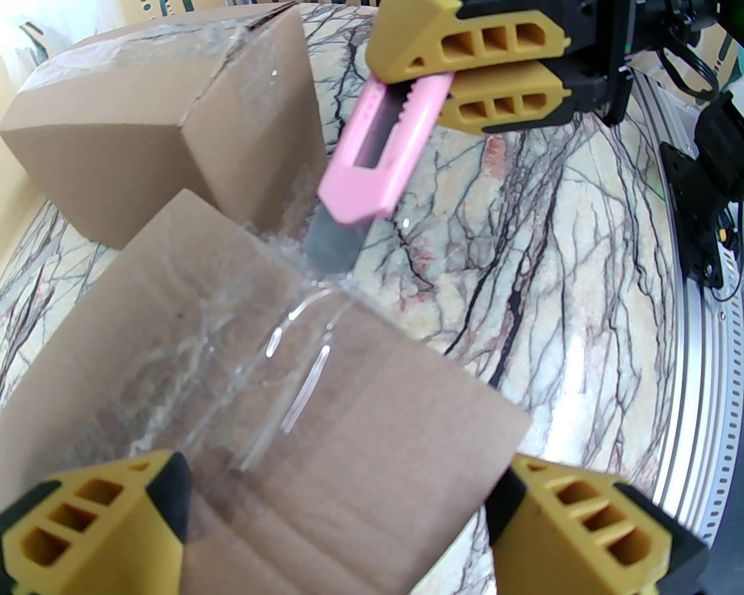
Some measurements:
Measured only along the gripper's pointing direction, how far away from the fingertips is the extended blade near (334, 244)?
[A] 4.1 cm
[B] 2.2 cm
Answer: [A]
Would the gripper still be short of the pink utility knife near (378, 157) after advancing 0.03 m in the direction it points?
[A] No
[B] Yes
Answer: [B]
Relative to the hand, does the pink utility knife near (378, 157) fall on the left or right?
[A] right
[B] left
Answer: [A]
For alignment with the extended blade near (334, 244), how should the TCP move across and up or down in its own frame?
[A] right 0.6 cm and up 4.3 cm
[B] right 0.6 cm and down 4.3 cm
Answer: [A]
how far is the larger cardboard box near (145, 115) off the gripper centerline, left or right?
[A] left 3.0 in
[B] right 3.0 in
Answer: [A]
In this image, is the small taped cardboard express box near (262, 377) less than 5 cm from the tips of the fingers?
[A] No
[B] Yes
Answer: [B]
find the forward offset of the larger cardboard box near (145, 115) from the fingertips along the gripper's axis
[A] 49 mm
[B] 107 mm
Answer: [B]
